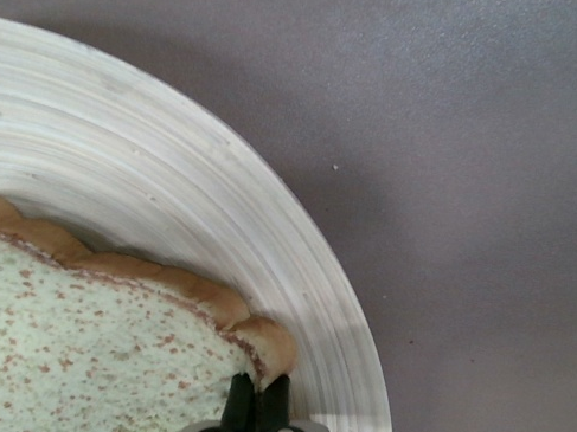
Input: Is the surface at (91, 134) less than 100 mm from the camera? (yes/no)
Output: no
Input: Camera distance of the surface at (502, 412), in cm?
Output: Maybe 19.0 cm.
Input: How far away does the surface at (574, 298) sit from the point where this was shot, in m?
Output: 0.180 m or so.
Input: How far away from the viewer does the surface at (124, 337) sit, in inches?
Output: I'd estimate 5.8 in.
